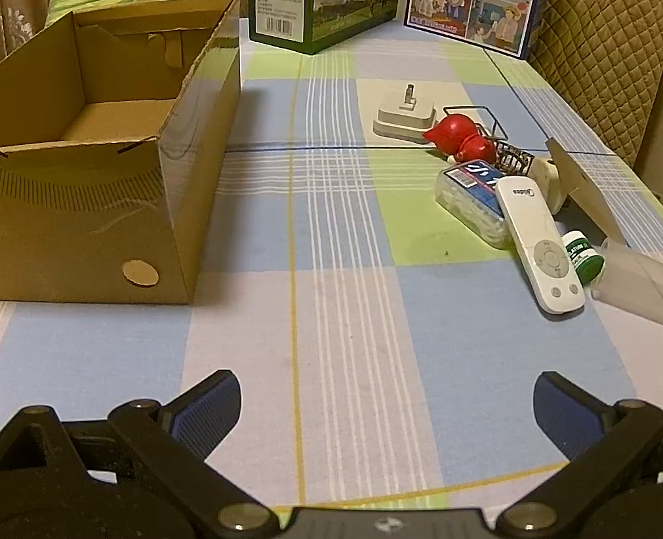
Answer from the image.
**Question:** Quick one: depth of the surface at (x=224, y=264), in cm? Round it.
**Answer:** 36 cm.

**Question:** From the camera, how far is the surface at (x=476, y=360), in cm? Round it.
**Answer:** 30 cm.

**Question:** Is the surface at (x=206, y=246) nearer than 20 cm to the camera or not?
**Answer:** No.

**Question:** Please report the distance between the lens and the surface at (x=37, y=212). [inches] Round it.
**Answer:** 10 in.

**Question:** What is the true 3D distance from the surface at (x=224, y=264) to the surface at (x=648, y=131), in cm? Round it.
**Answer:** 110 cm.

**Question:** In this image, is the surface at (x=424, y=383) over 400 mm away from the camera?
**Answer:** No.

